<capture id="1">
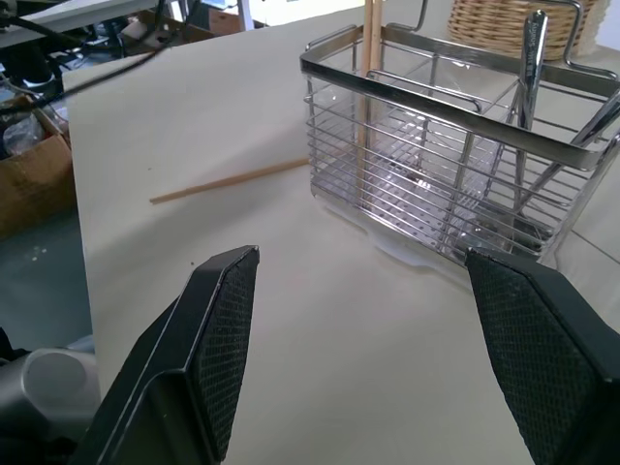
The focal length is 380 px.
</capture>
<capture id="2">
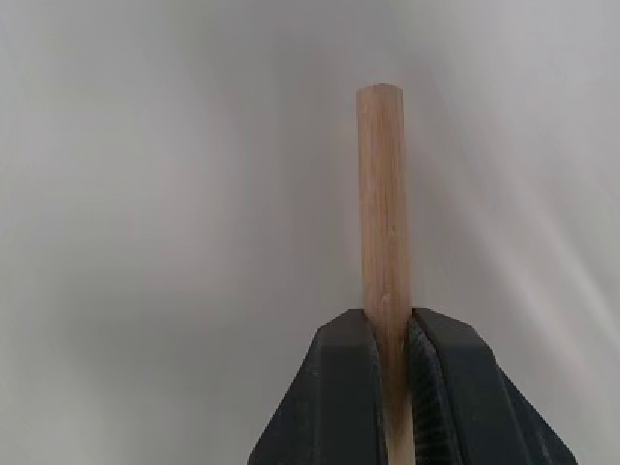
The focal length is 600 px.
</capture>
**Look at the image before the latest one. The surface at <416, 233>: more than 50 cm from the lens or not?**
No.

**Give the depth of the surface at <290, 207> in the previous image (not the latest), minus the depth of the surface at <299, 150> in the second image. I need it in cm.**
25.0 cm.

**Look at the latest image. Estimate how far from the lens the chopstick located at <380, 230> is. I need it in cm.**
~9.8 cm.

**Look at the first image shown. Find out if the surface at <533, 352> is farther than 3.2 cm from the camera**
Yes.

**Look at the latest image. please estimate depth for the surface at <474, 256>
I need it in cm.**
~11.6 cm.

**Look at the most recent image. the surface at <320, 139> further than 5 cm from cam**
Yes.

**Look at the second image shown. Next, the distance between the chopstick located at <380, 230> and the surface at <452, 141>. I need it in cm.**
~3.1 cm.

